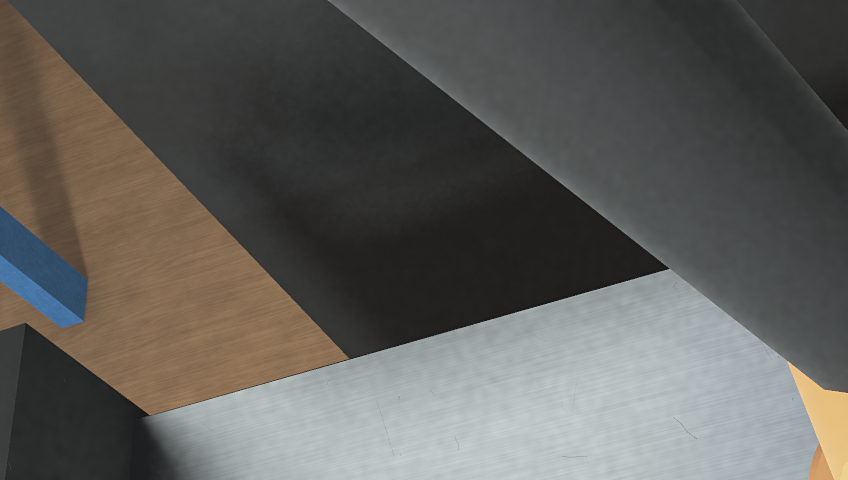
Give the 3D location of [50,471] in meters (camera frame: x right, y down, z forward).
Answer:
(-0.203, 0.126, 0.665)

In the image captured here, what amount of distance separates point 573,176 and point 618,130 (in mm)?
24

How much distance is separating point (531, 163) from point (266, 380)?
95.0cm

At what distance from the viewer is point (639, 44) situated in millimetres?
249

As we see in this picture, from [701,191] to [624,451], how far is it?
36.0cm

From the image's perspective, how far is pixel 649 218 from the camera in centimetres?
29.4

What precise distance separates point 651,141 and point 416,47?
0.195 ft

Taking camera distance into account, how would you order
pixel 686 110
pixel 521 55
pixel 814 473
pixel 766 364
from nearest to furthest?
pixel 521 55 → pixel 686 110 → pixel 814 473 → pixel 766 364

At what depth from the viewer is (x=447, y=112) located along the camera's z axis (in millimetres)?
922

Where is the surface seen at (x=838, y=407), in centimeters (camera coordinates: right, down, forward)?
(13.3, 5.4, 39.1)

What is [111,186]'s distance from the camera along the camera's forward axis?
2.202 m

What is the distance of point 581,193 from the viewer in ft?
0.966

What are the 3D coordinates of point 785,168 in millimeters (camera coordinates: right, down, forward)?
(87, -17, 293)

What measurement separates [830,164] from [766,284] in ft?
0.117

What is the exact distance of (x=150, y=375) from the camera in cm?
192.5

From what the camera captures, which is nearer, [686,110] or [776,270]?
[686,110]

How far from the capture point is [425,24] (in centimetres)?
23.3

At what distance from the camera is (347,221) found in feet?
3.353

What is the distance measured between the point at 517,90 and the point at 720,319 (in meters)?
0.419

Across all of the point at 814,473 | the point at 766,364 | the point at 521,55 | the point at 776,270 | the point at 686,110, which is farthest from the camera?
the point at 766,364

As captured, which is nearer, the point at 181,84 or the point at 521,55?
the point at 521,55

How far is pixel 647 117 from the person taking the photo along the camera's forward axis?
262 mm

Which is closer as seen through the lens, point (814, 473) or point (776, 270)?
point (776, 270)
